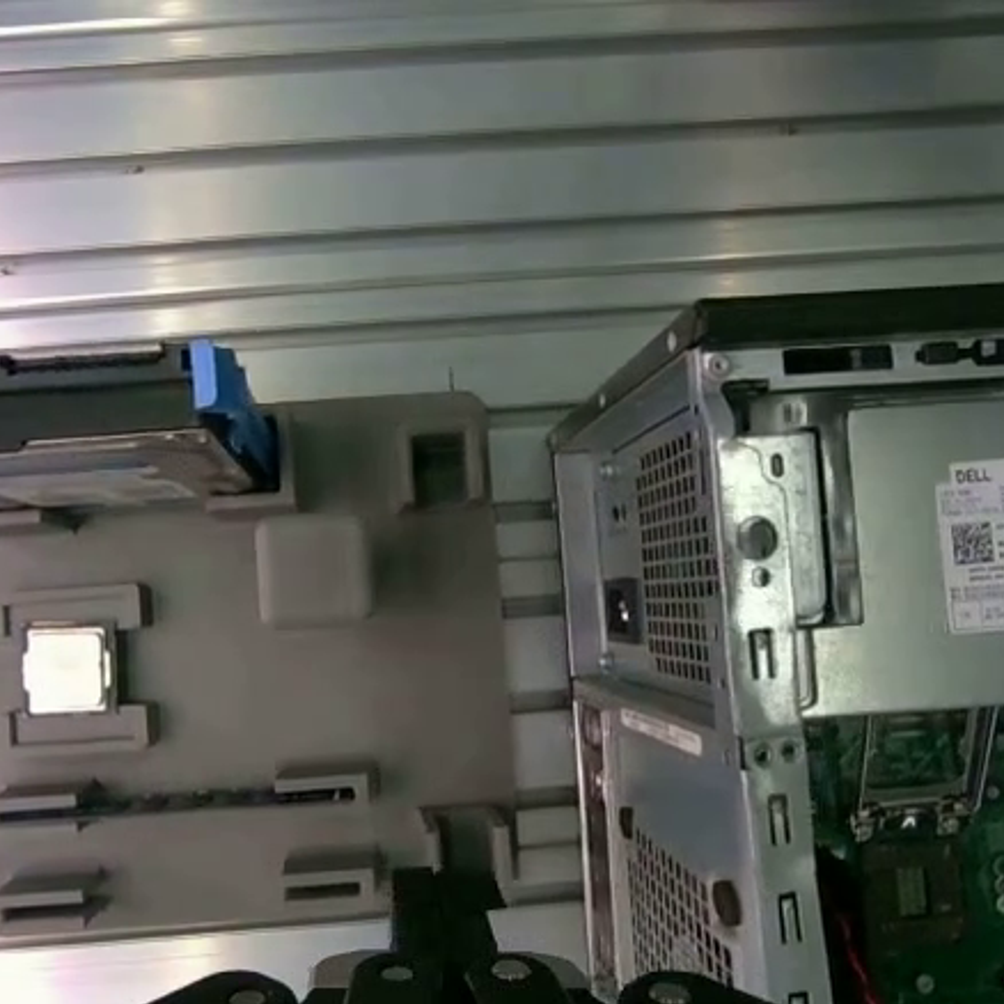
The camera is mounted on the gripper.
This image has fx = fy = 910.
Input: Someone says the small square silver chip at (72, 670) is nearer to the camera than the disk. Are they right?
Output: no
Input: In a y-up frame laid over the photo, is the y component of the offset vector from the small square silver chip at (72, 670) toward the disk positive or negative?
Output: positive
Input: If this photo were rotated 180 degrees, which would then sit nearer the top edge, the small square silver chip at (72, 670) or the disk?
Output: the small square silver chip
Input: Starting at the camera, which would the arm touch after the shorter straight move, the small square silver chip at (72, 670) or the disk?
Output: the disk
